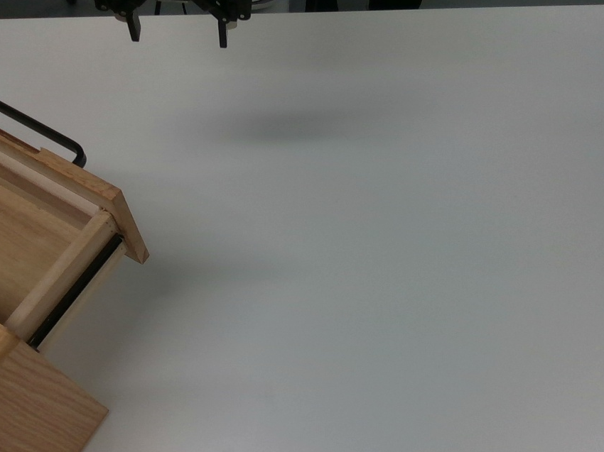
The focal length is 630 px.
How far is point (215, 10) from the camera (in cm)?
62.3
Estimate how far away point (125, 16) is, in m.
0.64
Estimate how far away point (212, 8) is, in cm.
62.0
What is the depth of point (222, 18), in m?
0.63
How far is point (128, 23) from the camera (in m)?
0.64
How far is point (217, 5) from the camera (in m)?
0.62
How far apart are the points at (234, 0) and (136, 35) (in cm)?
12.2
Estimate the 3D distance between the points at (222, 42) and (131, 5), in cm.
9.7
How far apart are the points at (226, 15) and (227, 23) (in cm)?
1.7
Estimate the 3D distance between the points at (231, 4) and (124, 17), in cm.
11.0
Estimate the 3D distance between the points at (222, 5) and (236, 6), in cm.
2.6
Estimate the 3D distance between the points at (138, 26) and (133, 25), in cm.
2.5
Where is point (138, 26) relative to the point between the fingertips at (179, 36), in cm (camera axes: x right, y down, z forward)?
-4.2, -0.9, -0.4
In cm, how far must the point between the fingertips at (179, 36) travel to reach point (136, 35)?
4.5
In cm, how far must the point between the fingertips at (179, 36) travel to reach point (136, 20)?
4.6
